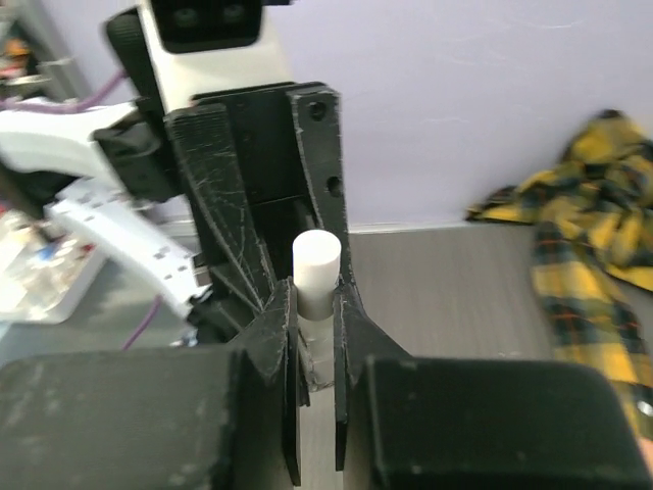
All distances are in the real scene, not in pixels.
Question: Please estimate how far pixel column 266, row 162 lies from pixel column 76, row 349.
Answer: 60.2 cm.

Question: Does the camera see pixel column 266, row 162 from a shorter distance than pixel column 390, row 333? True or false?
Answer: True.

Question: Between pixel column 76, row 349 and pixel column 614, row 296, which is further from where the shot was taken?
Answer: Pixel column 76, row 349.

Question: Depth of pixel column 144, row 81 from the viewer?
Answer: 23.1 cm.

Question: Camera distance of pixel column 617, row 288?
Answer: 56.1 cm.

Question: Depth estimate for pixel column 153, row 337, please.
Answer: 61.6 cm.

